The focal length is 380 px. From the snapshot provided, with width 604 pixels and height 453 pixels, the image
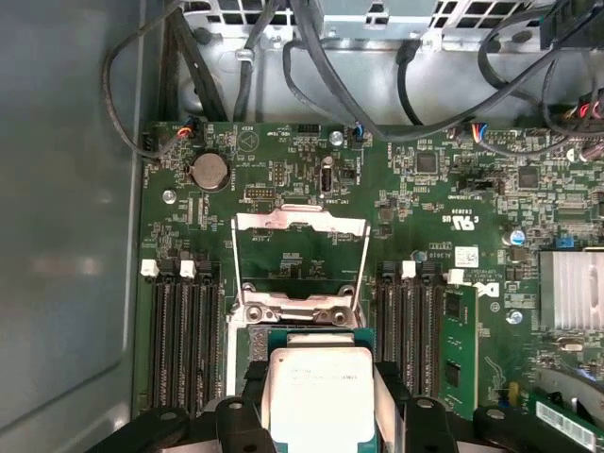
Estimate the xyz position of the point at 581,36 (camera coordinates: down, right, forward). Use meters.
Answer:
(-0.084, 0.122, 0.161)

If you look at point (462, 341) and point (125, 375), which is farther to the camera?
point (125, 375)

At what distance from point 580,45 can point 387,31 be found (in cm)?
9.7

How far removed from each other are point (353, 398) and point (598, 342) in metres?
0.152

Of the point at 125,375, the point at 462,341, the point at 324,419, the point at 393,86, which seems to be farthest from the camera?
the point at 393,86

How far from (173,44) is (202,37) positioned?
0.062 ft

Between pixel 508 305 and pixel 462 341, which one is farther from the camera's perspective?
pixel 508 305

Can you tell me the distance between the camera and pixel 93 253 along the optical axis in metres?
0.172

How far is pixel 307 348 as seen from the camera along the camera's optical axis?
157 millimetres

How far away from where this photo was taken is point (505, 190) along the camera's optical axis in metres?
0.211

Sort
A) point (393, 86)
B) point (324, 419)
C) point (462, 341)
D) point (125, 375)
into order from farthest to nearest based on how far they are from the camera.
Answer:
point (393, 86) → point (125, 375) → point (462, 341) → point (324, 419)

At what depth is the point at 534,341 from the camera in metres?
0.205

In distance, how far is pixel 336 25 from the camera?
5.42 inches

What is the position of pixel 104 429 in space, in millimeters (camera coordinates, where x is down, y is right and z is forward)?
(99, -97, 185)

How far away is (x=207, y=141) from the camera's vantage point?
215mm

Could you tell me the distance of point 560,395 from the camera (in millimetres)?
167

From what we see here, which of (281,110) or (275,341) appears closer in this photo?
(275,341)

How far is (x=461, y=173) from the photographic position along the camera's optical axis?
0.697 feet

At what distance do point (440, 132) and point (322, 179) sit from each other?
0.075m

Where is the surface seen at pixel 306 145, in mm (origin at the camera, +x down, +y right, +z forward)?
(-49, 4, 214)

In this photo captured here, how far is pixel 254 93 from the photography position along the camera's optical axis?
233 mm

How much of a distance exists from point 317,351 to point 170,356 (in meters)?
0.094

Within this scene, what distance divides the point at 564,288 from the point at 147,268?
21.8cm
